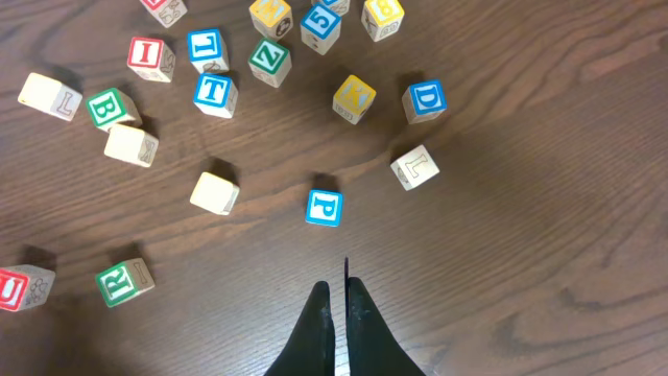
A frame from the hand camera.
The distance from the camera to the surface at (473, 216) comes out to 13.5 in.
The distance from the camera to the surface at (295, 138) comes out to 13.6 in.
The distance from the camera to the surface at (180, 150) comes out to 13.3 in.
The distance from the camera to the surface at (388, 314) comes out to 12.9 in.
